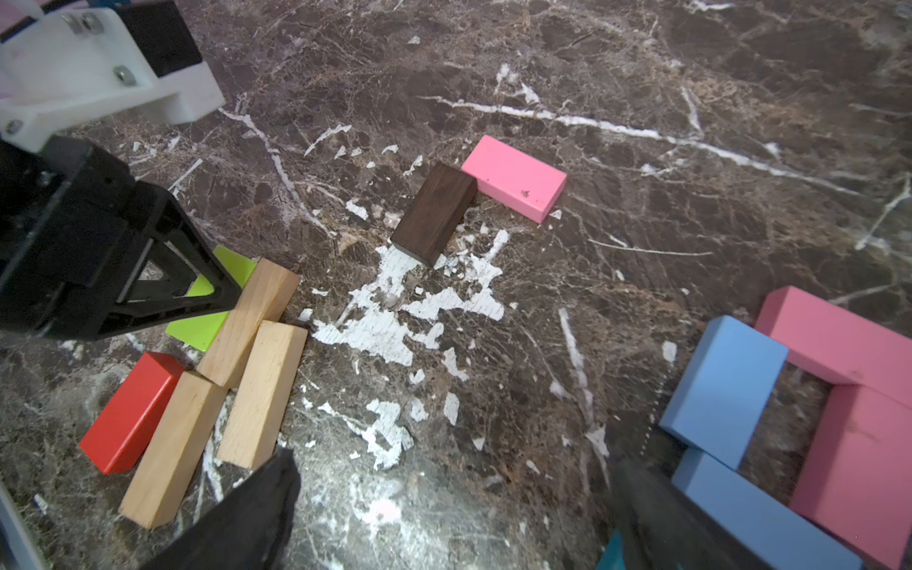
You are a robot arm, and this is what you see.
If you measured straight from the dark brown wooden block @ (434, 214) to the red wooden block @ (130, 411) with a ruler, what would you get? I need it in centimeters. Approx. 21.7 cm
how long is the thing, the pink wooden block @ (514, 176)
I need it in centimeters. Approx. 6.2 cm
